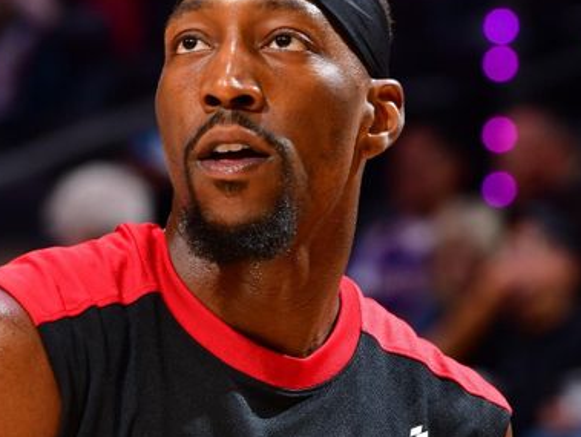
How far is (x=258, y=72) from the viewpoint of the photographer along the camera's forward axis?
4864 millimetres

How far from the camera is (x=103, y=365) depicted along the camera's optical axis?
478cm

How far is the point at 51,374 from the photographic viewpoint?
4.66 m

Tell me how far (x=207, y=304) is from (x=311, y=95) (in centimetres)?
33

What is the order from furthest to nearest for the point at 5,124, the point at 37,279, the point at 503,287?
the point at 5,124, the point at 503,287, the point at 37,279

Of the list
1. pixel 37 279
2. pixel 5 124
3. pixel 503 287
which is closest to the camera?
pixel 37 279

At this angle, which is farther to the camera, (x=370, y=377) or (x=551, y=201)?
(x=551, y=201)

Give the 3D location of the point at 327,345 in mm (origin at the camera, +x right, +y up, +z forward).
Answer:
(47, -162, 5257)

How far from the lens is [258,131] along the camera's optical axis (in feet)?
15.9

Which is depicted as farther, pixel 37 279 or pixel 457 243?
pixel 457 243

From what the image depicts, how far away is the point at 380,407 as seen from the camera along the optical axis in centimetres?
527

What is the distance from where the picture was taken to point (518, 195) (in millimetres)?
15545

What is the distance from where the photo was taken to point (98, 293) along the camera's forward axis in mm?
4917

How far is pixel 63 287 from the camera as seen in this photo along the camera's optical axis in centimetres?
485

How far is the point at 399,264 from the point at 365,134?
10.2 m

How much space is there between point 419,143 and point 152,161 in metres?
1.43

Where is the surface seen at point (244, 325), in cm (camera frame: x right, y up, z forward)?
(-6, -13, 511)

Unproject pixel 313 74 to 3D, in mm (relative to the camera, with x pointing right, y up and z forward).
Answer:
(27, 172, 4921)

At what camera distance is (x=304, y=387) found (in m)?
5.11

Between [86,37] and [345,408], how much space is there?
44.1 ft

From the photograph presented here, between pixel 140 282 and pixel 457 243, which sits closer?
pixel 140 282

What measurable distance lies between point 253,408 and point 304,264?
0.91ft

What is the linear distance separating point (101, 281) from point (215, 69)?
0.30 meters
